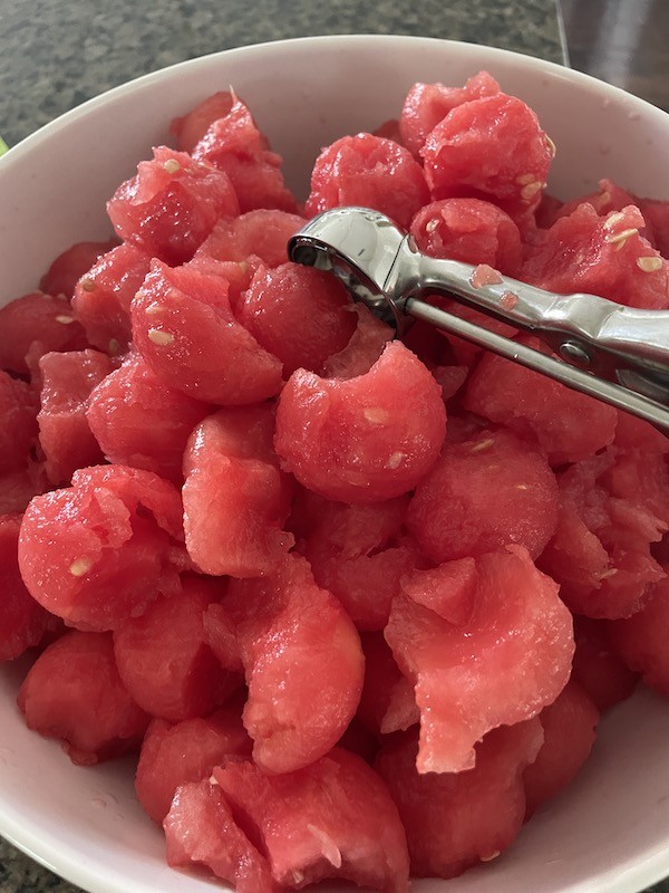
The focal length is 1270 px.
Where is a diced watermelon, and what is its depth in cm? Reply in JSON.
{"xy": [483, 658], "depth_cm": 25.9}
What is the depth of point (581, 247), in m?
0.307
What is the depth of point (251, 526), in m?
0.279
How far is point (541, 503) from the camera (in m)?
0.279
